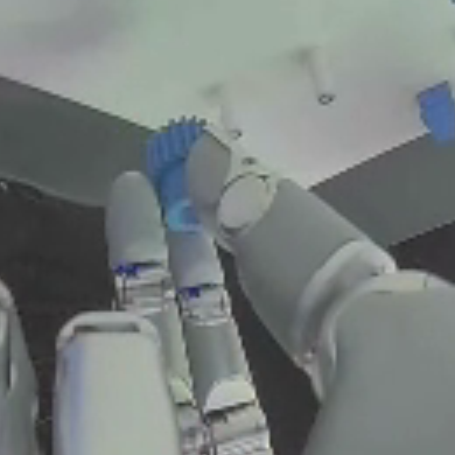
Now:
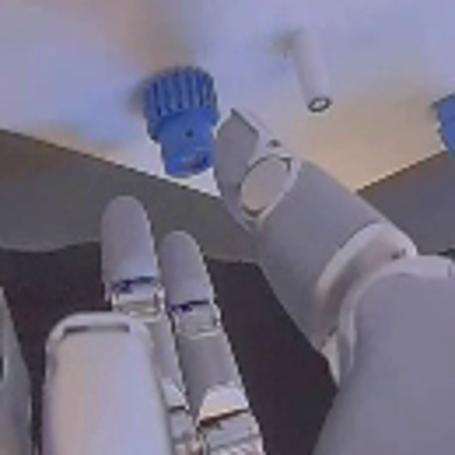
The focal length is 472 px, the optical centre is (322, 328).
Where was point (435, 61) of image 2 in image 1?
[414, 63]
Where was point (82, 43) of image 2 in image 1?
[160, 56]
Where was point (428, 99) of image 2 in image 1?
[412, 92]
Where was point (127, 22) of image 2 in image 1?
[193, 44]
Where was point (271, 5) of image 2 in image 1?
[290, 32]
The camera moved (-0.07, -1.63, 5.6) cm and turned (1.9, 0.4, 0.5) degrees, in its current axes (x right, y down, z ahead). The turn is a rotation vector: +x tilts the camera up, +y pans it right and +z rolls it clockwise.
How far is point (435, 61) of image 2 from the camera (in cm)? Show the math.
Same point in image 1: (414, 63)
Lens distortion: too large to triangulate
Estimated depth ≈ 16.5 cm
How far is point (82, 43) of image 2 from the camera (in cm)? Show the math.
Same point in image 1: (160, 56)
Lens distortion: too large to triangulate
Estimated depth ≈ 10.0 cm
